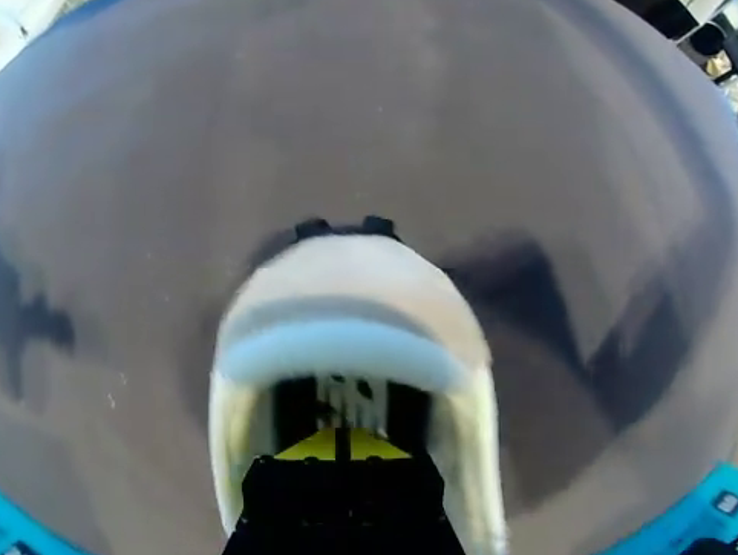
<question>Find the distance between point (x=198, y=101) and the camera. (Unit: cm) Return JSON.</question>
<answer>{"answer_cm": 16.2}</answer>
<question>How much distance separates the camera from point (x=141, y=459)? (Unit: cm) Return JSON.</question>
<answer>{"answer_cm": 14.5}</answer>
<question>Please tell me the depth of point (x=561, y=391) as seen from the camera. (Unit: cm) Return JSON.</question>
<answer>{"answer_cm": 16.5}</answer>
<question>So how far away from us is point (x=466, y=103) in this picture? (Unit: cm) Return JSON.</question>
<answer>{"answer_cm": 17.2}</answer>
